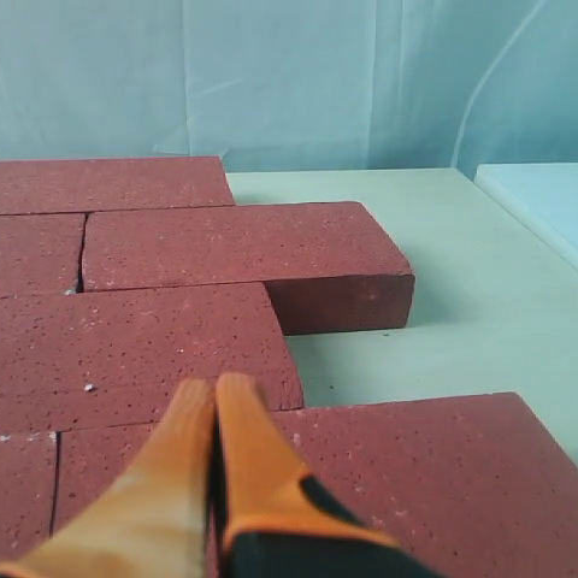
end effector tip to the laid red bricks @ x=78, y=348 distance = 9.4 inches
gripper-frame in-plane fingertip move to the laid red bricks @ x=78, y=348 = left by 3.1 inches and down by 3.7 inches
